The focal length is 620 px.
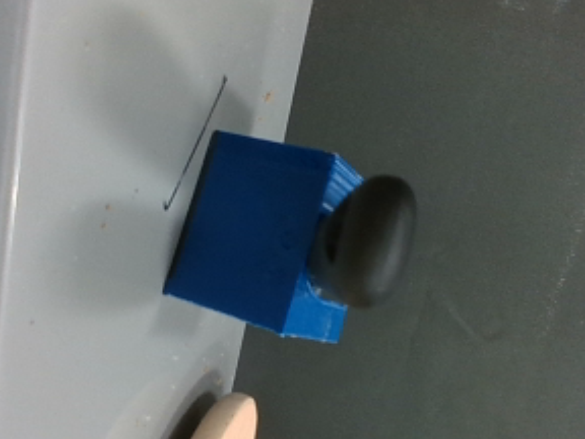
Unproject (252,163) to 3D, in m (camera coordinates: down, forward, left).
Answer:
(-0.015, 0.169, 0.011)

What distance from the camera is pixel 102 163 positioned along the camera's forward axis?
0.421 feet

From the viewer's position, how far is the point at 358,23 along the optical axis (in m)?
0.402

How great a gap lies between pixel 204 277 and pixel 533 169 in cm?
28.1

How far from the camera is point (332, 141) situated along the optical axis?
1.380 feet

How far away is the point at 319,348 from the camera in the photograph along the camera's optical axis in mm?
439

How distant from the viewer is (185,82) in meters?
0.156

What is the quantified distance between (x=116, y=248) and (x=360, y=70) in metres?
0.296

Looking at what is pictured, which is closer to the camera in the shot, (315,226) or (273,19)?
(315,226)

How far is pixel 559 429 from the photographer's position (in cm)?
40.1

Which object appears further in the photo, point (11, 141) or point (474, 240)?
point (474, 240)

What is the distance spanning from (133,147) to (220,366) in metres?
0.144

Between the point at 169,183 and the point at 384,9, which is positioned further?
the point at 384,9

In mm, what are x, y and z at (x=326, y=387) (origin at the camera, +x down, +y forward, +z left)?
(120, 444, -24)

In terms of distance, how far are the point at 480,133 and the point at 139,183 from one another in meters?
0.294

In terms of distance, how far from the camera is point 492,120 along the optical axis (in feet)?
1.274

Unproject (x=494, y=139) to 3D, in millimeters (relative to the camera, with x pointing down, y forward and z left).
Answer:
(-51, 390, -127)

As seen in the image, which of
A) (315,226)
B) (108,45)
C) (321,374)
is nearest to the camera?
(108,45)

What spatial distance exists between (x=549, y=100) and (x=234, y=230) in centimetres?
28.2

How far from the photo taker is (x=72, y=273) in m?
0.128

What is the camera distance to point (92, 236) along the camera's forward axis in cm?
13.2

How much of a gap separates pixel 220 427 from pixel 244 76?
0.393 feet

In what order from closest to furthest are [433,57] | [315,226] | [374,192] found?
[374,192]
[315,226]
[433,57]
